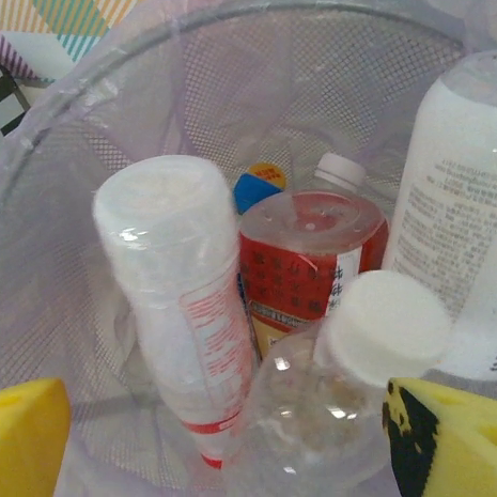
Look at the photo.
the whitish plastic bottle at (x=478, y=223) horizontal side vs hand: right
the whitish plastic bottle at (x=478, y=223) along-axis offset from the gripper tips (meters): 0.047
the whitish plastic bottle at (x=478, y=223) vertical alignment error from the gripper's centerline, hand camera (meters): up: 0.022
